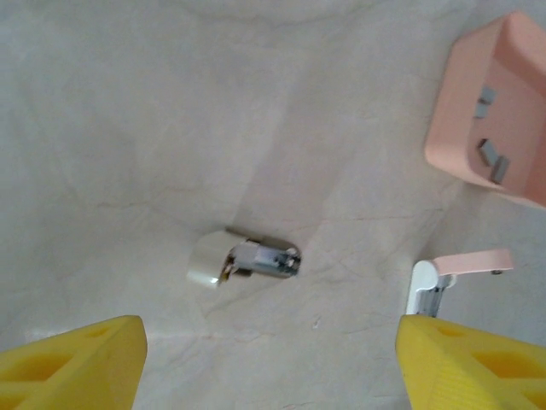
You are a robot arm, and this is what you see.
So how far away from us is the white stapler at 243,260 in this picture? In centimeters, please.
21.0cm
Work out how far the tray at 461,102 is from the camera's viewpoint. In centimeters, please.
26.0cm
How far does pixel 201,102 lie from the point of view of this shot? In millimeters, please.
206mm
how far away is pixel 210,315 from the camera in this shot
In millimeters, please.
230mm
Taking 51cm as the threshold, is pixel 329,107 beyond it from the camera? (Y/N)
N
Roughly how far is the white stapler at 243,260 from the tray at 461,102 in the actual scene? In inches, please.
8.2in
